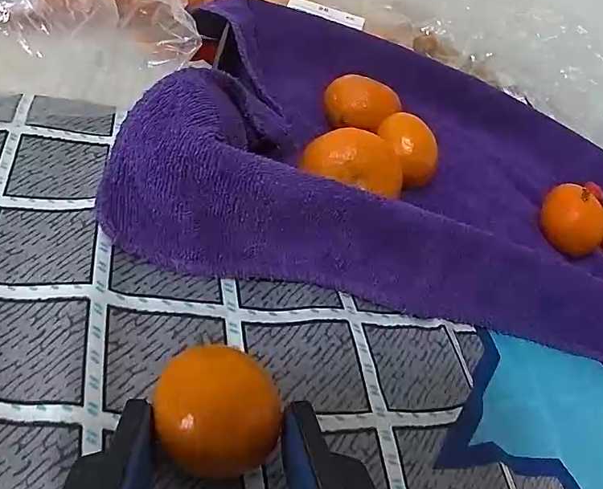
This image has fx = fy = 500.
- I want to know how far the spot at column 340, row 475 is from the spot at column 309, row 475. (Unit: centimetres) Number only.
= 0.6
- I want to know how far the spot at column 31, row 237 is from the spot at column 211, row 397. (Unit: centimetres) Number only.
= 8.7
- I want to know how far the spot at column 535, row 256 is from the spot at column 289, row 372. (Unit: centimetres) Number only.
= 10.4
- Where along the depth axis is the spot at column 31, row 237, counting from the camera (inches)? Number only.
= 5.6
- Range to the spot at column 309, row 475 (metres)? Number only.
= 0.083
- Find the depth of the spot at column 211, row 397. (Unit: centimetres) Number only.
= 10.1
